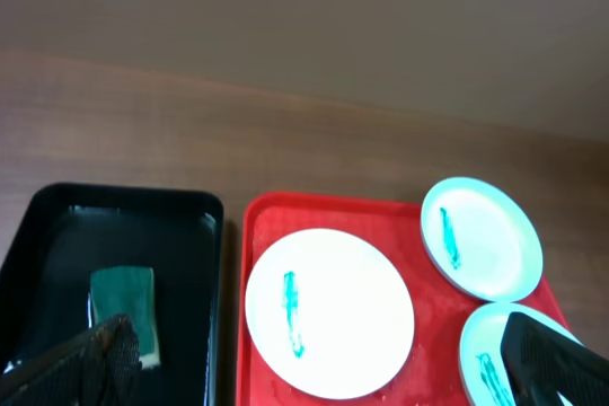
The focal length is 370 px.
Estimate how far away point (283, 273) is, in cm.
41.2
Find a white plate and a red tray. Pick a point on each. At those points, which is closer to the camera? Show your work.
White plate: at (336, 355), depth ≈ 37.5 cm
Red tray: at (384, 221), depth ≈ 49.9 cm
Compare the depths: 37.5 < 49.9
Closer to the camera: white plate
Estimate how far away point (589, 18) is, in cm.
56.5
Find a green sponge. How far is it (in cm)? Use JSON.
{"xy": [121, 283], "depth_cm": 33.6}
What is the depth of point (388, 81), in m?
0.626
